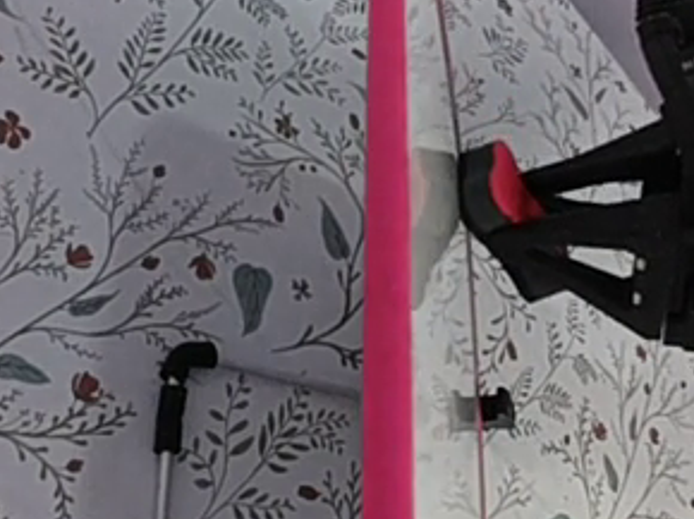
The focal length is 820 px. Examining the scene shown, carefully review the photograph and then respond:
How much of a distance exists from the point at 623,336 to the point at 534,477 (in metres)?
0.14

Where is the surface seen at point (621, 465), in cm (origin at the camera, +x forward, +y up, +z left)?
(45.6, -12.4, -16.0)

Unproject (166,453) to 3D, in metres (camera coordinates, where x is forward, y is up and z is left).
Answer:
(0.301, -0.074, 0.069)

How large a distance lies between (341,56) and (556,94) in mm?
200

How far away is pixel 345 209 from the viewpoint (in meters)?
0.41

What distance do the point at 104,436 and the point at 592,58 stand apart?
1.661 ft

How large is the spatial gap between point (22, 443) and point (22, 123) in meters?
0.13

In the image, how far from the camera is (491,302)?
44.4cm

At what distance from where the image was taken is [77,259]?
31.3 centimetres

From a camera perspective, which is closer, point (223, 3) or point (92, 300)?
point (92, 300)

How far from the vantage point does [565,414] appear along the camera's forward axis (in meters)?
0.45

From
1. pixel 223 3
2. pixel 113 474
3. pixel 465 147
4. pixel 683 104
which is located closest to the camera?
pixel 683 104

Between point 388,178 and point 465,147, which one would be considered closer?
point 388,178

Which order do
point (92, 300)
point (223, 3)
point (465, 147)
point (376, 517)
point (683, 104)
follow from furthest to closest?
point (465, 147) → point (223, 3) → point (92, 300) → point (683, 104) → point (376, 517)

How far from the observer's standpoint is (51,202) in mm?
315

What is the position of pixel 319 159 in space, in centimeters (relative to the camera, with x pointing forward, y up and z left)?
(41.1, 5.1, 1.4)

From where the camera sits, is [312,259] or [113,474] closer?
[113,474]

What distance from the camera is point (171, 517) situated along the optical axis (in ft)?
0.97

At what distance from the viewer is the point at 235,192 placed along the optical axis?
37.2 cm

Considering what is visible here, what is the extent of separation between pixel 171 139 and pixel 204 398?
0.12m

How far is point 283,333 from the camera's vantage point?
35.8 cm

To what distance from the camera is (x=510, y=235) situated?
0.32 meters

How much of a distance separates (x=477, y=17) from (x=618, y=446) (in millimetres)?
305
